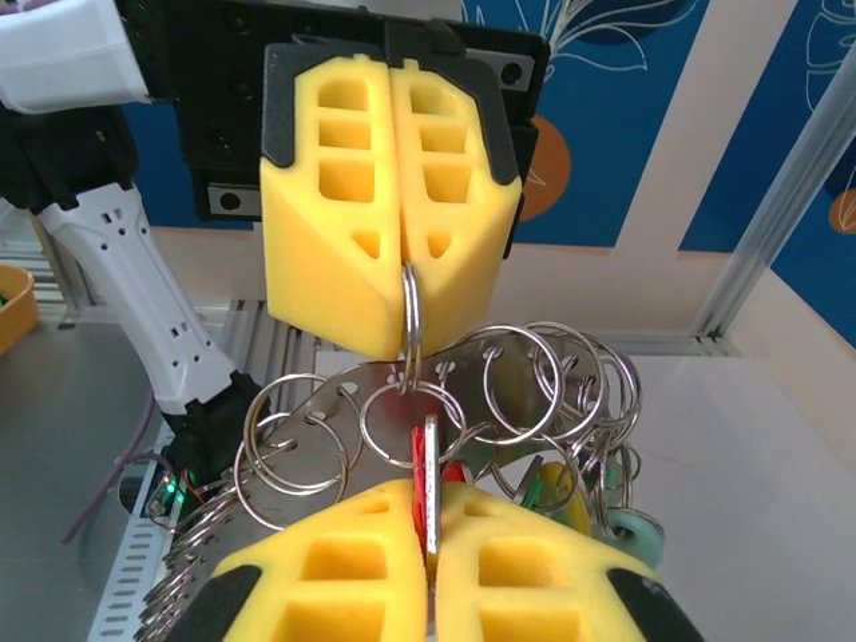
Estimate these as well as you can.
three-part end effector move to the red key at <430, 468>: 0.0 inches to the left; 0.8 inches up; 0.4 inches back
